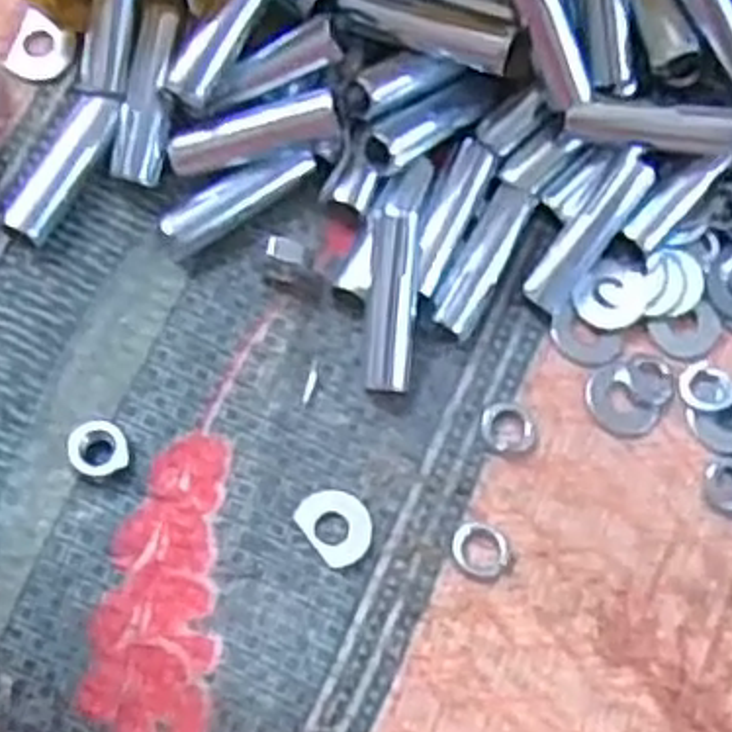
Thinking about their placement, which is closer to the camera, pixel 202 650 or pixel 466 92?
pixel 202 650

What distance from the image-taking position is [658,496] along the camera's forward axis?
0.286 m

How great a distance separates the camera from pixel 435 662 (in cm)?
26.3

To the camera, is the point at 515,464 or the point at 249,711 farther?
the point at 515,464

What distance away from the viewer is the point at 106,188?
283 mm

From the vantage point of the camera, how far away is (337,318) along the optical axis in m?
0.286

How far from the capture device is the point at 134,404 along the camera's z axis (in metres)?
0.273

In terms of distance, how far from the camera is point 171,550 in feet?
0.862

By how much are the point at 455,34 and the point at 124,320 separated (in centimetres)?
10.7

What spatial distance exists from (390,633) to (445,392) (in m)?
0.060

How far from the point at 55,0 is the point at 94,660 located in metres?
0.157

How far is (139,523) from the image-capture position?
0.263 metres

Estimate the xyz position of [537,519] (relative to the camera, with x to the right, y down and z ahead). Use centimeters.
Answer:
(4.1, 3.7, 28.0)

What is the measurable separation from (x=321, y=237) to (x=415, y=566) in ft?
0.280

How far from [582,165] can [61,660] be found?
17.5cm

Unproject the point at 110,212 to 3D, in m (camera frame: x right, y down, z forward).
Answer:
(-0.062, -0.037, 0.282)

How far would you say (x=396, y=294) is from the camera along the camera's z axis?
0.274m

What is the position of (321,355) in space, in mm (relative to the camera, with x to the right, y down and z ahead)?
(-11, -3, 283)

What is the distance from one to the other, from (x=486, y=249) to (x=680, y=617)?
10.0cm

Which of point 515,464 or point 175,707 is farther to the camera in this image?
point 515,464

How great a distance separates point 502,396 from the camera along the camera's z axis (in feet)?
0.946
